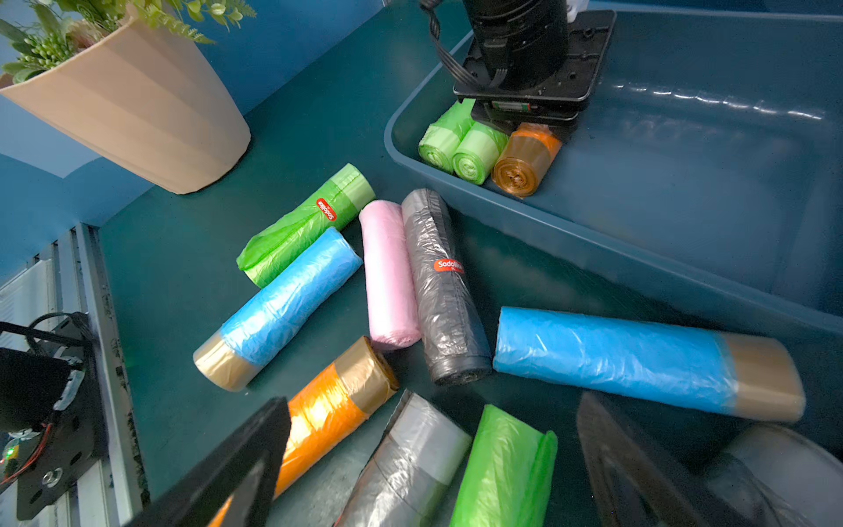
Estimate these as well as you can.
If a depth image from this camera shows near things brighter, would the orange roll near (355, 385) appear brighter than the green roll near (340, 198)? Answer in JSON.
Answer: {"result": "yes"}
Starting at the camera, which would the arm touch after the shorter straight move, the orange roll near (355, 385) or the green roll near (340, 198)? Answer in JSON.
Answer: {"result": "the orange roll"}
